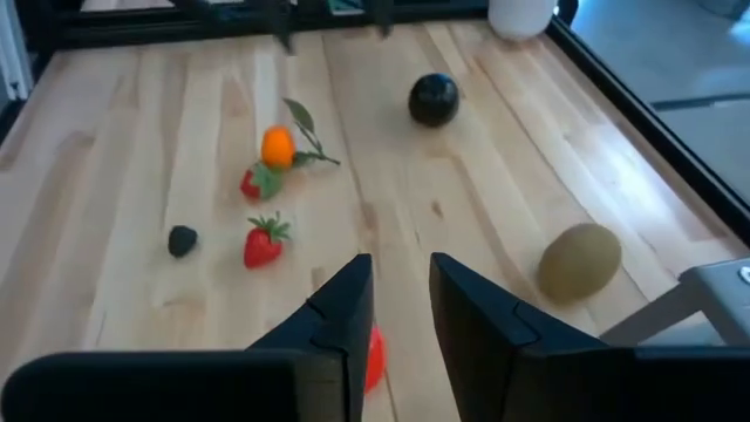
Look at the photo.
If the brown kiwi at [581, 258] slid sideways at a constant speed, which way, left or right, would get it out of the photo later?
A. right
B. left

B.

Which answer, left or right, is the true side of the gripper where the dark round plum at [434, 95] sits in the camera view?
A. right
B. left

A.

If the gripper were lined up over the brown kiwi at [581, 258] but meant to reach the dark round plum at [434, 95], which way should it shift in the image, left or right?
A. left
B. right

A.

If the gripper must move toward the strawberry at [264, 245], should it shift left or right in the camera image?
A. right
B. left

B.

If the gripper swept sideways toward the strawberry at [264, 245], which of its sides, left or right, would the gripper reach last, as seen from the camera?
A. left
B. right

A.

